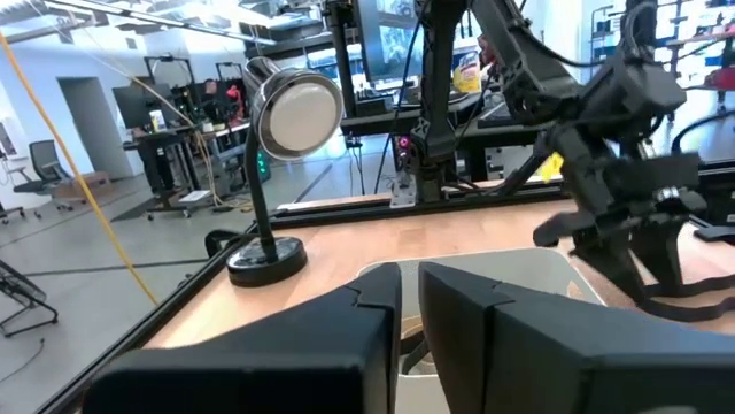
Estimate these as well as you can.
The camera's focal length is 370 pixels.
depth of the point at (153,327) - 479 mm
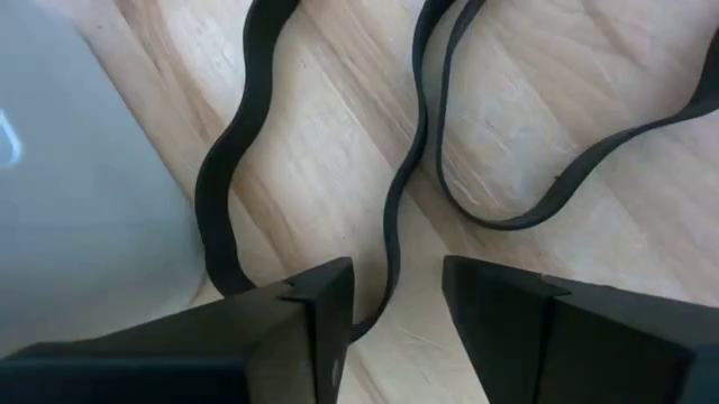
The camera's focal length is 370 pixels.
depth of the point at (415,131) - 103 mm
